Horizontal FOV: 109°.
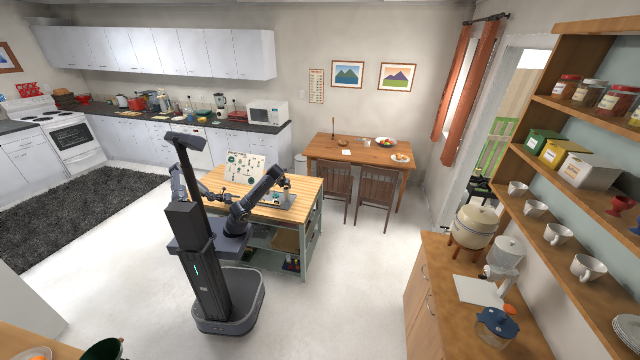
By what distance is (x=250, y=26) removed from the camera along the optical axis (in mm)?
3128

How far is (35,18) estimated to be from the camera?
3315mm

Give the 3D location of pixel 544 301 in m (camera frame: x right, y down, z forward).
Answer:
(1.067, 0.578, 1.094)

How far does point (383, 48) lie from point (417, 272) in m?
2.629

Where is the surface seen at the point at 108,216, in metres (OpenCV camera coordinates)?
(-2.716, 0.469, 2.956)

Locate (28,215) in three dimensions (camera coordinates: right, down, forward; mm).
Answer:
(-3714, 452, 2933)

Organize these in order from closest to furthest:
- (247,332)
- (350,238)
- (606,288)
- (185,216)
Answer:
1. (606,288)
2. (185,216)
3. (247,332)
4. (350,238)

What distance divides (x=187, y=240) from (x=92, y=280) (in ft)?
5.978

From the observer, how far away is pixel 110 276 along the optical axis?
88.15 inches

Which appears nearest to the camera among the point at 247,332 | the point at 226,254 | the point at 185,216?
the point at 185,216

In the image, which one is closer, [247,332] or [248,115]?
[247,332]

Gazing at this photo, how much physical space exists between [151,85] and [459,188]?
492.8cm

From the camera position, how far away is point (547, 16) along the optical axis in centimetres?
135.7

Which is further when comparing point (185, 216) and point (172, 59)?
point (172, 59)

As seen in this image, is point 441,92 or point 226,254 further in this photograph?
point 441,92

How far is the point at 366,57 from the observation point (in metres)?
2.991

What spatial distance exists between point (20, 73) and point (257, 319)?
16.795 ft

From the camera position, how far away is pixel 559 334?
0.995m

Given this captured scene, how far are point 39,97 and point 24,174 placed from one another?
52.85 inches

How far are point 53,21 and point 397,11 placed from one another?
498.6 centimetres

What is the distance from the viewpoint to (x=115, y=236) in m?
2.682

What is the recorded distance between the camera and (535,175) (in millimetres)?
1253

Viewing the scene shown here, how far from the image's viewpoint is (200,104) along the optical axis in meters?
3.915
